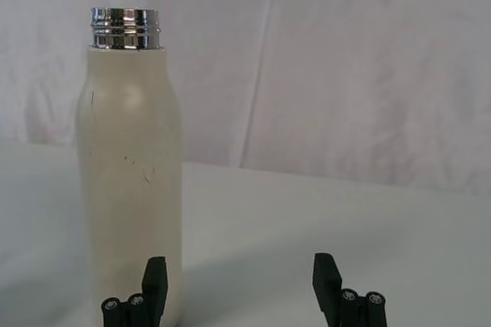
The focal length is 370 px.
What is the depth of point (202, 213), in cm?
44.7
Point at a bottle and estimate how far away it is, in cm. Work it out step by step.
Position in the image: (127, 106)
Opposite edges: (80, 173), (180, 169)
Size in pixels = sqrt((180 - 80)^2 + (173 - 169)^2) = 100 px
True size: about 5.9 cm
Depth = focal length * true size / size in pixels = 370 * 5.9 / 100 = 21.8 cm
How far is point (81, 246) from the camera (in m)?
0.37
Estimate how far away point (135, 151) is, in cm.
21.0
